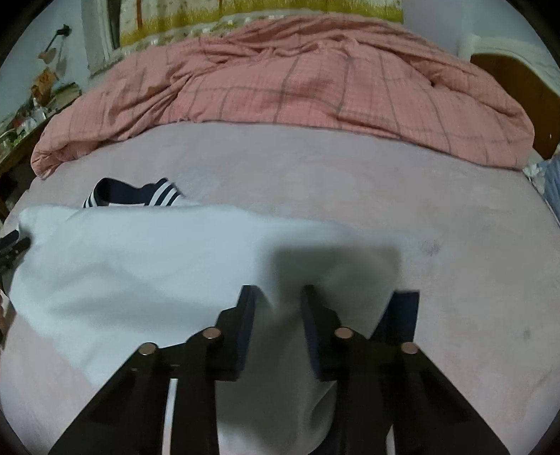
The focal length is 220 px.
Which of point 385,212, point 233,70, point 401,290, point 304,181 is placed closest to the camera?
point 401,290

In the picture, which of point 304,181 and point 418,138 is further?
point 418,138

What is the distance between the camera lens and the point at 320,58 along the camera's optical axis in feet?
1.031

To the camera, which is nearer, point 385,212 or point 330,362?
point 330,362

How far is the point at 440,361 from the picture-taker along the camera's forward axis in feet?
0.372

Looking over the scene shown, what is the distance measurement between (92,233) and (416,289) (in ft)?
1.066

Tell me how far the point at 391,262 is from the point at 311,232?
0.095 metres

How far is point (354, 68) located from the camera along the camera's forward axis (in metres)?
0.308

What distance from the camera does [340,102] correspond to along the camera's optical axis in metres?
0.338

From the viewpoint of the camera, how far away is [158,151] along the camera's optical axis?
35.2 centimetres

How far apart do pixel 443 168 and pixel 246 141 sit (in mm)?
334

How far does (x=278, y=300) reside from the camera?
12.9 centimetres

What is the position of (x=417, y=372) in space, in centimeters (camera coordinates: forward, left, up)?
(5.0, -4.7, -4.8)

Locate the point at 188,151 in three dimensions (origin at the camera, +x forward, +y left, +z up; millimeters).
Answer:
(335, 156, 131)

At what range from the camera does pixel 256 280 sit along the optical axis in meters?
0.137

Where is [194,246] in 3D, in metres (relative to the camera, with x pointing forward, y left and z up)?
(0.156, 0.064, -0.014)

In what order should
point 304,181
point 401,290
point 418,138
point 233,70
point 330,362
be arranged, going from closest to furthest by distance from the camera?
point 330,362 < point 401,290 < point 304,181 < point 418,138 < point 233,70

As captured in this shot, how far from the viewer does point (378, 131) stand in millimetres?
332

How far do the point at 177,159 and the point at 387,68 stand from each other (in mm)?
437

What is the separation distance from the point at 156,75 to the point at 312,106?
17.08 inches

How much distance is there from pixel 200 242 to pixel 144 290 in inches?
2.52

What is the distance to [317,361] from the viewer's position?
0.066 meters

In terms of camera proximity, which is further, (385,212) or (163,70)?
(163,70)
